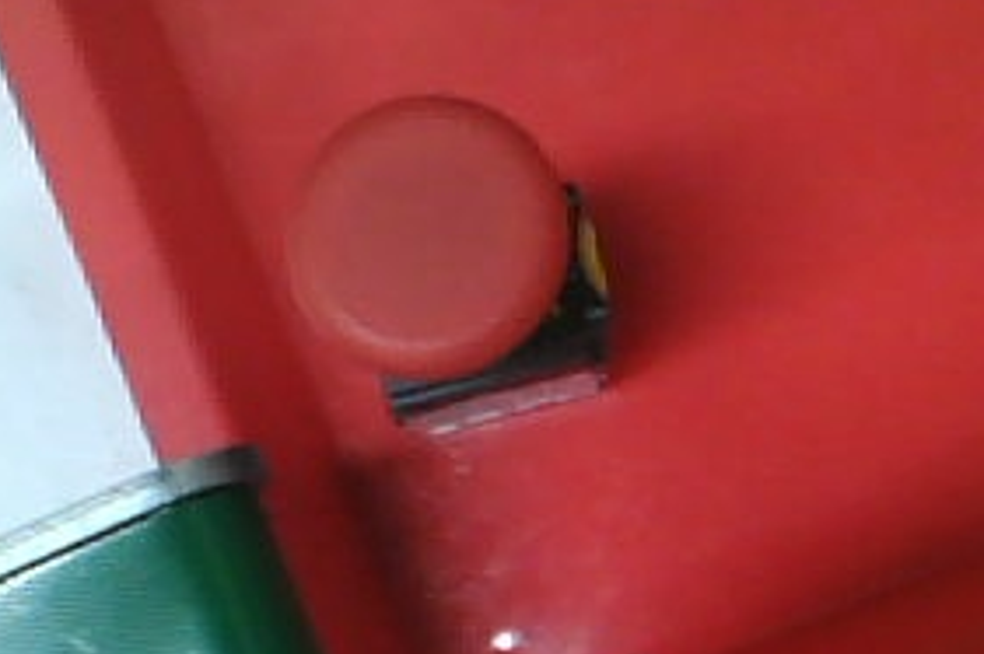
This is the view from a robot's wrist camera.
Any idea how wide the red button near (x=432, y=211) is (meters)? 0.035 m
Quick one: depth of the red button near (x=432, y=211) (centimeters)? The red button near (x=432, y=211) sits about 21.9 cm away.
